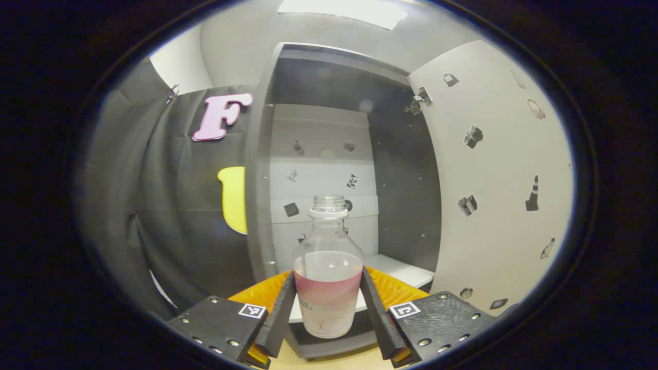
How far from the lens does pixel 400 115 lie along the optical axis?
0.415 m

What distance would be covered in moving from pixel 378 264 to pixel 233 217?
560 mm

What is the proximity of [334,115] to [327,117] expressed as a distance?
0.033m

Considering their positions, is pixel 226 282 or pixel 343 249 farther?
pixel 226 282

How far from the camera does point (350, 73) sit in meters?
0.321

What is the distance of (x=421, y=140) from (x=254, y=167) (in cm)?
38.0

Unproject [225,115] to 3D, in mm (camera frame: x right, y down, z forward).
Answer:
(-534, -432, 654)

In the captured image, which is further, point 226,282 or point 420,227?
point 226,282

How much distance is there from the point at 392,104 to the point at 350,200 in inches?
15.30

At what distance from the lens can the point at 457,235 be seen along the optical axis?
0.245 metres

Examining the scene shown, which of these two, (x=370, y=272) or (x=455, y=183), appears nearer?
(x=370, y=272)

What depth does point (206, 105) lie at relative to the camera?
62.7 cm

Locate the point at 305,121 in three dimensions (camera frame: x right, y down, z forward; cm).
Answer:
(-8.0, -27.3, 53.2)

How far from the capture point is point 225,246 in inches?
20.94

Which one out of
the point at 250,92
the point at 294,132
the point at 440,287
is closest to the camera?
the point at 440,287

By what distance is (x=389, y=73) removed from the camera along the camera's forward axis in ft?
1.072

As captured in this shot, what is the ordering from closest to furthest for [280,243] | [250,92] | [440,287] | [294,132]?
1. [440,287]
2. [280,243]
3. [294,132]
4. [250,92]

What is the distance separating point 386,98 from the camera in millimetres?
457

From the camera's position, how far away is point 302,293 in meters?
0.111

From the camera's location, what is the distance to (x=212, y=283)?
0.469m

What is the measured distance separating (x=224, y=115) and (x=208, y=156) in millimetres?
276

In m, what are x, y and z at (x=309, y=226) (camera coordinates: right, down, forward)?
(-0.056, 0.128, 0.480)

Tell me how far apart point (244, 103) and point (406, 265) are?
1.085 m
